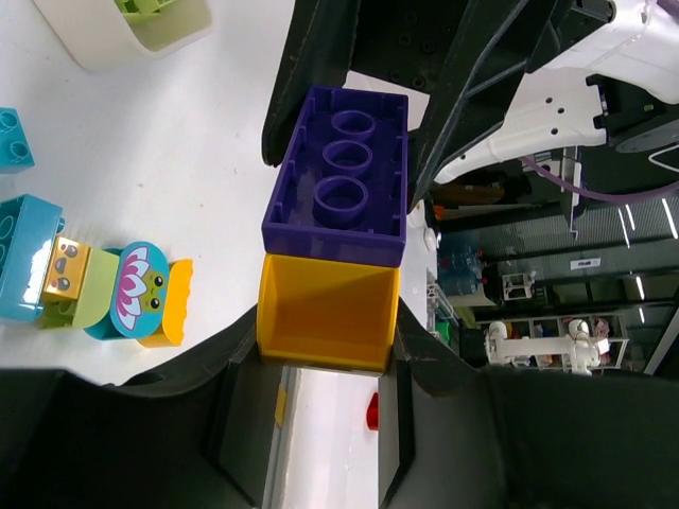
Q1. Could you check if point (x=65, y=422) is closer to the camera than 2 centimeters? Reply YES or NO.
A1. NO

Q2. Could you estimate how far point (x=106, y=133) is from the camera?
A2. 29.2 centimeters

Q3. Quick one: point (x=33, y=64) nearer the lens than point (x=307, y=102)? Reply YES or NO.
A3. NO

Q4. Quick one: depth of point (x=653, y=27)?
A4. 29.4 centimeters

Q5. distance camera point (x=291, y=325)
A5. 11.2 centimeters

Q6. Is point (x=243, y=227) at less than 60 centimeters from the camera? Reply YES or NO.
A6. YES

